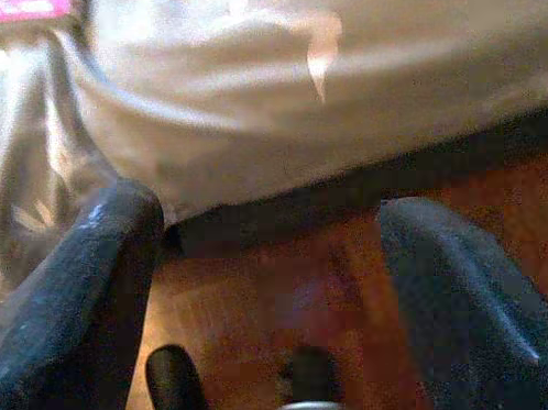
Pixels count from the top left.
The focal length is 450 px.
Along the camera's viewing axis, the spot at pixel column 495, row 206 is 674 millimeters out.
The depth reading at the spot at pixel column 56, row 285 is 61 millimeters.
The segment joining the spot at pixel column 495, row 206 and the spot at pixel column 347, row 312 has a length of 276 millimeters.
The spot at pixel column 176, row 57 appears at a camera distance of 269 millimeters.
